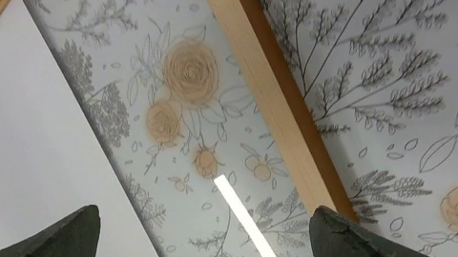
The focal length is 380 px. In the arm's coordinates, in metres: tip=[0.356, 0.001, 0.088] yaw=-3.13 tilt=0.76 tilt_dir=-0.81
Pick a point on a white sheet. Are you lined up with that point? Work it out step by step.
White sheet: at (5, 155)
Going straight down, the gripper lands at: (277, 162)
Offset right in the image ≈ -0.283 m
Offset up in the image ≈ -0.044 m
Image right, in the arm's axes = (cos(yaw), sin(yaw)) = (cos(-3.13), sin(-3.13)) = (-1.000, -0.012)
Image up, in the arm's axes = (-sin(yaw), cos(yaw)) = (0.012, -1.000)
Move = offset right × image right + offset up × image up = -0.283 × (-1.000, -0.012) + (-0.044) × (0.012, -1.000) = (0.282, 0.047) m
Goal = tip + move = (0.356, 0.001) + (0.282, 0.047) = (0.638, 0.048) m
Length of the move = √(0.282² + 0.047²) = 0.286 m
Lined up (within 0.02 m)? 0.286 ≥ 0.02, so no
